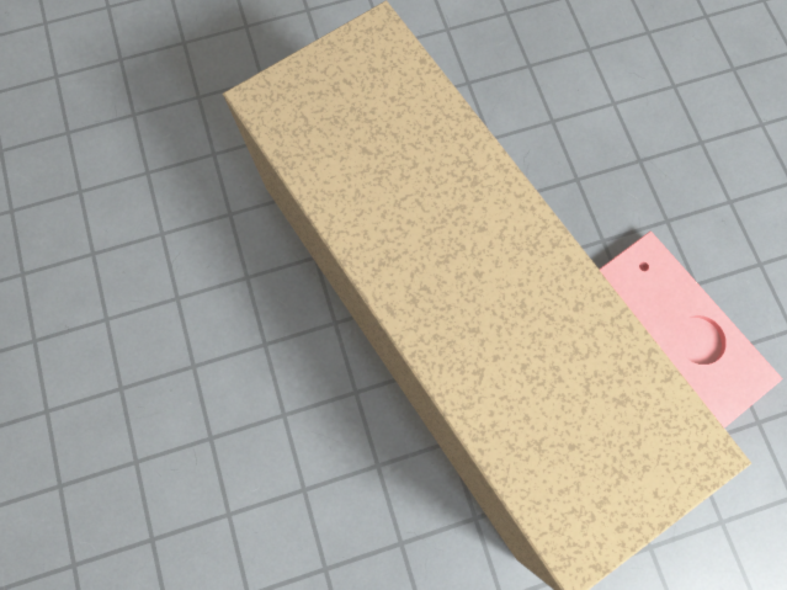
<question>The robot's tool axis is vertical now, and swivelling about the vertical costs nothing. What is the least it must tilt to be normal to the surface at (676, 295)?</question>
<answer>0°</answer>
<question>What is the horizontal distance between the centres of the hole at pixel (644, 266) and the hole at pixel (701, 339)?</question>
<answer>4 centimetres</answer>
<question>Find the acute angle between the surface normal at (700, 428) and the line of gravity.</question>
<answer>0°</answer>
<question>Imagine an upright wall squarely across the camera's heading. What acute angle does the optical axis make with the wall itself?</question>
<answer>15°</answer>
